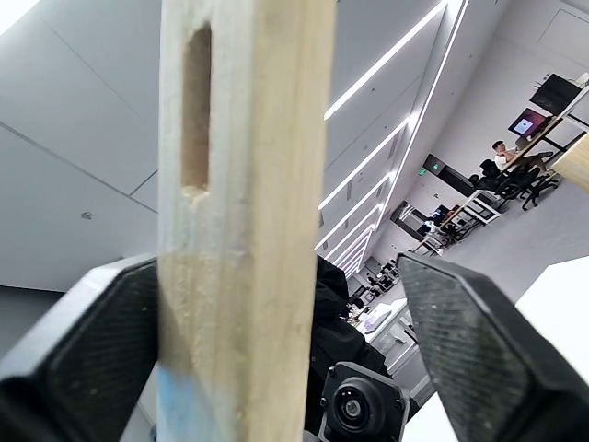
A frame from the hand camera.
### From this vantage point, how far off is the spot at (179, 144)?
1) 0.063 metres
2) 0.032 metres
1

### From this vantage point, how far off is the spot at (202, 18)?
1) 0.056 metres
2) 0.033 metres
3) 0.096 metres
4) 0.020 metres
1

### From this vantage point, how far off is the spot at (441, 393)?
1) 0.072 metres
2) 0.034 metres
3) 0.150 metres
1

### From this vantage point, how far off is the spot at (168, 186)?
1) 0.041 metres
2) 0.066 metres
2

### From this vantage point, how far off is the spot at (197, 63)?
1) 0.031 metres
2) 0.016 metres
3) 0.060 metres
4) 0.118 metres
3

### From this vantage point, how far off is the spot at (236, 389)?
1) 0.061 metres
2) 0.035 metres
1

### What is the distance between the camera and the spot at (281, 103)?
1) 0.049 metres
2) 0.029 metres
1

